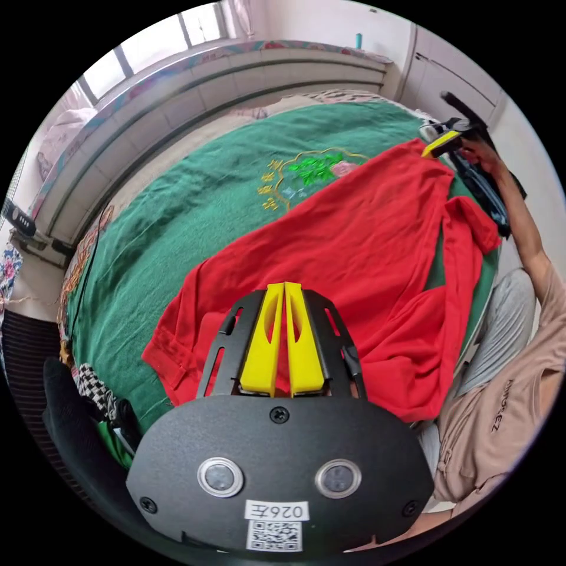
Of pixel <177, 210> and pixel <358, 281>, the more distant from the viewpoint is pixel <177, 210>.
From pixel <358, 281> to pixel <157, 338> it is 44.8 cm.
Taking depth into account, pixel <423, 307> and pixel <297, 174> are 45.2 cm apart.
